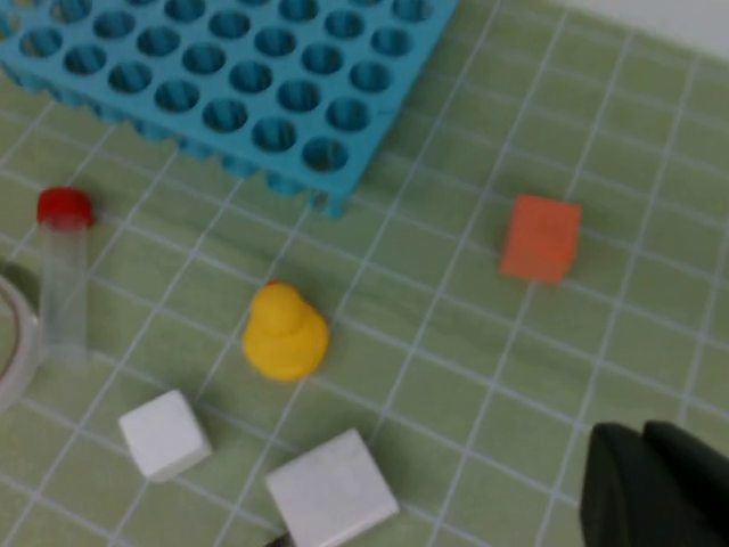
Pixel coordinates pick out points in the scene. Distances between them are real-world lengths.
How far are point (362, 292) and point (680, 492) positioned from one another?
0.33 metres

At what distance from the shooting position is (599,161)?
46.6 centimetres

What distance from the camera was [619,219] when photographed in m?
0.44

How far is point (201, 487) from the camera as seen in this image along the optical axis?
0.37 metres

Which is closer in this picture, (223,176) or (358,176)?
(358,176)

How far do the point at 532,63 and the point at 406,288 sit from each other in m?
0.21

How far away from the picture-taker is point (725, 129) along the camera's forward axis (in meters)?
0.48

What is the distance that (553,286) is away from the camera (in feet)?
1.38

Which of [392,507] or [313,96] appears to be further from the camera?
[313,96]

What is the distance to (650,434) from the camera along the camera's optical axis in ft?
0.35

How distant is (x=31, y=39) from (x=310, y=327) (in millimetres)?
275

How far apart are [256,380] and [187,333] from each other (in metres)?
0.05

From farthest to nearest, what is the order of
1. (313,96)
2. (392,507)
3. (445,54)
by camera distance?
(445,54), (313,96), (392,507)

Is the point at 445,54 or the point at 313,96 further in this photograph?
the point at 445,54

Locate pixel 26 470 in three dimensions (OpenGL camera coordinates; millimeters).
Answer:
(-176, -101, -371)

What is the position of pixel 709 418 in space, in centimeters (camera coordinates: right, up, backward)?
(19.6, -7.6, -38.5)

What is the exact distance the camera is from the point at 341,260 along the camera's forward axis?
0.43 meters

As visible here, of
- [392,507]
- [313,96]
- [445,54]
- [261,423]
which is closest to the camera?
[392,507]

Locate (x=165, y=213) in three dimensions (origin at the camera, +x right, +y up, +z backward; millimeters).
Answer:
(-122, 43, -442)

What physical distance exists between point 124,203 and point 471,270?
0.737 ft

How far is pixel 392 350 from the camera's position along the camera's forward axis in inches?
15.80

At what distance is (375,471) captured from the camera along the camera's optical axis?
1.120 feet

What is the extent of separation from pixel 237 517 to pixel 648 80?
406mm
